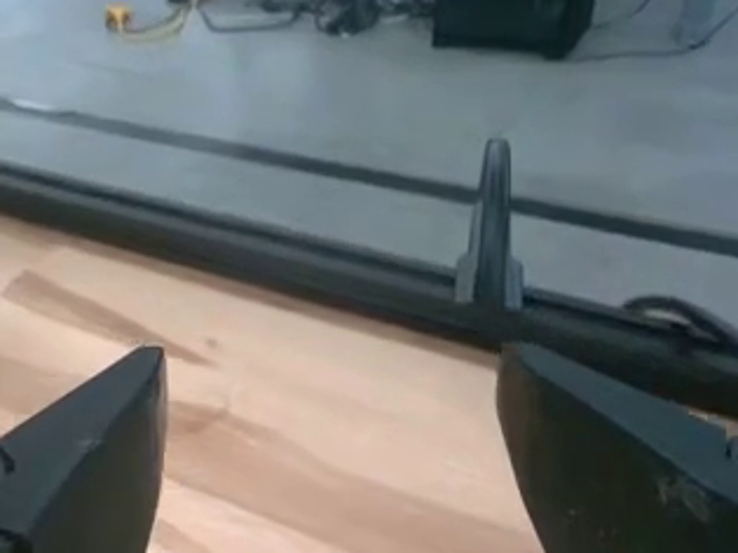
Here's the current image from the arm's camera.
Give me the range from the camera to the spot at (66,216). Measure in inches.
13.6

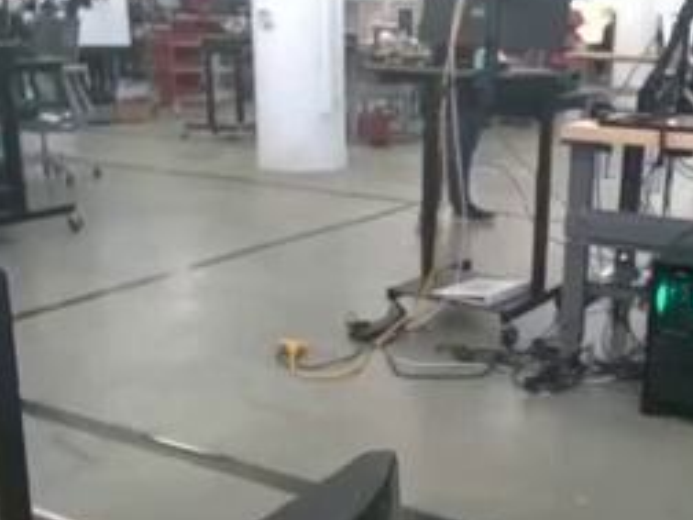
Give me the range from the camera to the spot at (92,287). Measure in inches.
158.9

